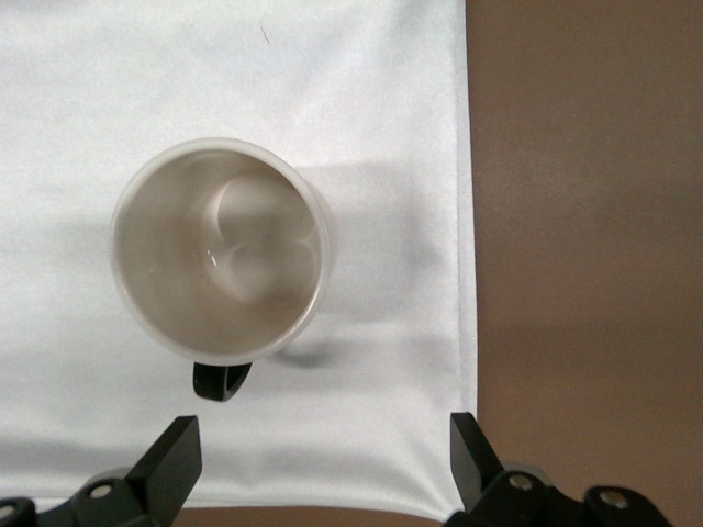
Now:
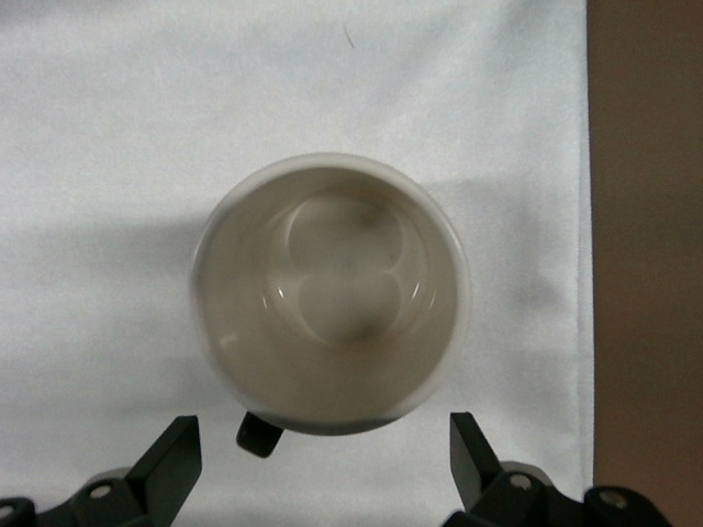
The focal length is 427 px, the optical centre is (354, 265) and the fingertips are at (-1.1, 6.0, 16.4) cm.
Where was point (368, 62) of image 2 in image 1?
[282, 55]
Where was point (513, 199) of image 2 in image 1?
[404, 174]
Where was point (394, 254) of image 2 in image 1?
[306, 226]
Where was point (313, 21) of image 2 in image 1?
[234, 19]
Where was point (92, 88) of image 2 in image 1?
[42, 77]
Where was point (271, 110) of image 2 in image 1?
[200, 97]
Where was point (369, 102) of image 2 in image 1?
[283, 91]
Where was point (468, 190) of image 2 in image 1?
[369, 167]
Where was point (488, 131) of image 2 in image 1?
[383, 116]
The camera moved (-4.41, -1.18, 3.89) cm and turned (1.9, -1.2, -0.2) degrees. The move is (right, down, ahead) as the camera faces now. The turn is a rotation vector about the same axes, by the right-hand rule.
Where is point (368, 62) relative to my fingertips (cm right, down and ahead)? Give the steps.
Same point in image 1: (282, 55)
Lens distortion: small
With the camera's turn undone = (282, 55) rotated by (-1.9, 1.2, 0.2) degrees = (293, 73)
Parallax in x = 293 − 368 = -75 px
Pixels from centre = 293 − 354 = -61 px
Depth = (focal length × move right − pixels from centre × move ahead) ÷ parallax = (427 × (-4.41) − (-61) × 3.89) ÷ (-75) = (-1883.07 − (-237.29)) ÷ (-75) = -1645.78 ÷ (-75) = 21.9 cm
Right of the camera = (x − centre x) × depth ÷ focal length = (368 − 354) × 21.9 ÷ 427 = 0.7 cm
Down from the camera = (y − centre y) × depth ÷ focal length = (62 − 265) × 21.9 ÷ 427 = -10.4 cm
From the fingertips = (right, down, depth) − fingertips = (0.7, -10.4, 21.9) − (-1.1, 6.0, 16.4) = (1.8, -16.4, 5.5) cm
Would the fingertips close on that exact spot? no
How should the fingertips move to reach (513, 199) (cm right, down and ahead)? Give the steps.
Same point in image 1: (404, 174)
Lens distortion: small
With the camera's turn undone = (404, 174) rotated by (-1.9, 1.2, 0.2) degrees = (413, 189)
Parallax in x = 413 − 513 = -100 px
Pixels from centre = 413 − 354 = 59 px
Depth = (focal length × move right − pixels from centre × move ahead) ÷ parallax = (427 × (-4.41) − 59 × 3.89) ÷ (-100) = (-1883.07 − 229.51) ÷ (-100) = -2112.58 ÷ (-100) = 21.1 cm
Right of the camera = (x − centre x) × depth ÷ focal length = (513 − 354) × 21.1 ÷ 427 = 7.9 cm
Down from the camera = (y − centre y) × depth ÷ focal length = (199 − 265) × 21.1 ÷ 427 = -3.3 cm
From the fingertips = (right, down, depth) − fingertips = (7.9, -3.3, 21.1) − (-1.1, 6.0, 16.4) = (9.0, -9.3, 4.7) cm
Would the fingertips close on that exact spot? no
